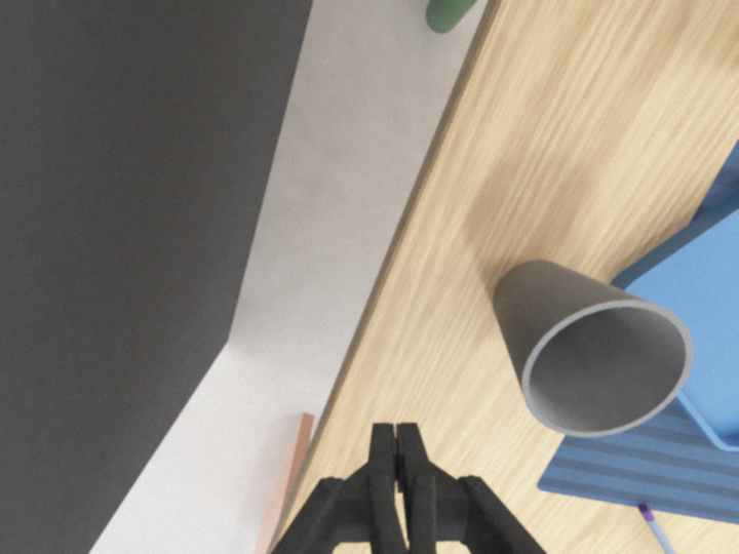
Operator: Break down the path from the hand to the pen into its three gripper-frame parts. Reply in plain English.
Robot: Travel 22.7 cm right, 19.2 cm down and 8.9 cm forward.
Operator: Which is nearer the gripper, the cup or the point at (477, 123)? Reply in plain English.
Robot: The cup is nearer.
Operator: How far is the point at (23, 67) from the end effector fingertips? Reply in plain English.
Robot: Distance is 33.9 cm.
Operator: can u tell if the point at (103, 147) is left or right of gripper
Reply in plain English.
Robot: Left for the point at (103, 147).
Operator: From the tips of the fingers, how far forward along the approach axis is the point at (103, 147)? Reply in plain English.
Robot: 26.7 cm ahead.
